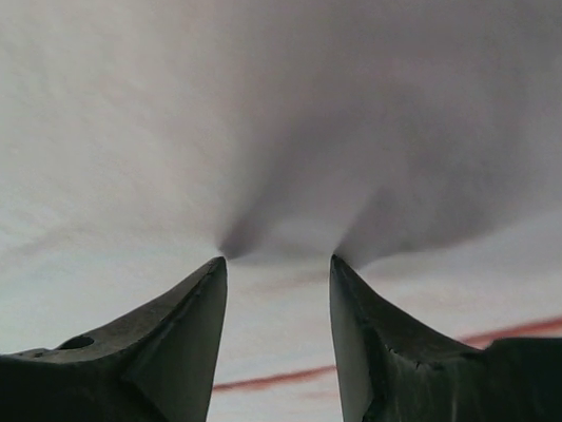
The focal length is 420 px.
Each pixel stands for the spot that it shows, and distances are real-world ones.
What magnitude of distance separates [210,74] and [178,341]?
0.063m

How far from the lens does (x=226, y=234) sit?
0.146m

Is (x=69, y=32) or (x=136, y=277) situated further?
(x=136, y=277)

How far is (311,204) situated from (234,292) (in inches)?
2.47

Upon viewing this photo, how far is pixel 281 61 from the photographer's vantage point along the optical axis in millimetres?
97

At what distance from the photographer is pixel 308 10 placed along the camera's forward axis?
0.289 ft

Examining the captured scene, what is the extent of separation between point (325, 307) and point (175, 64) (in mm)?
112

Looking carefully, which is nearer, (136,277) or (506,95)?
(506,95)

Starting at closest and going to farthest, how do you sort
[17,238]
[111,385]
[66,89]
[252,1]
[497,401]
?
[497,401] → [111,385] → [252,1] → [66,89] → [17,238]

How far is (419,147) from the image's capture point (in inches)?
4.30

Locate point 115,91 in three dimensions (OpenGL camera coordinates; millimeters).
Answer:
(-43, 31, -110)

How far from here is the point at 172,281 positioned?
0.564 feet

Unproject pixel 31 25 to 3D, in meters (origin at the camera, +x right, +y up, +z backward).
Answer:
(-0.060, 0.044, -0.100)

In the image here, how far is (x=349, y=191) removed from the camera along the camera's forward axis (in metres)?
0.123

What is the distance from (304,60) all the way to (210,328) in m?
0.078

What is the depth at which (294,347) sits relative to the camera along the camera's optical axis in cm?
19.3

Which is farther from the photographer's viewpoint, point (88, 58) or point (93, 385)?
point (88, 58)

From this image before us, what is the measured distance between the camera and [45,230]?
15.8cm

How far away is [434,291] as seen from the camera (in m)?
0.154

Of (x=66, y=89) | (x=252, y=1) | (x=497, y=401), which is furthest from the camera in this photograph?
(x=66, y=89)

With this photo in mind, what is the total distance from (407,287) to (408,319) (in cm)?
6.8

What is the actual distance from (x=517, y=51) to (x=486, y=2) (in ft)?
0.045

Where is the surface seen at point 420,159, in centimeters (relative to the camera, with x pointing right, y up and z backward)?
(3.8, 1.4, -11.2)
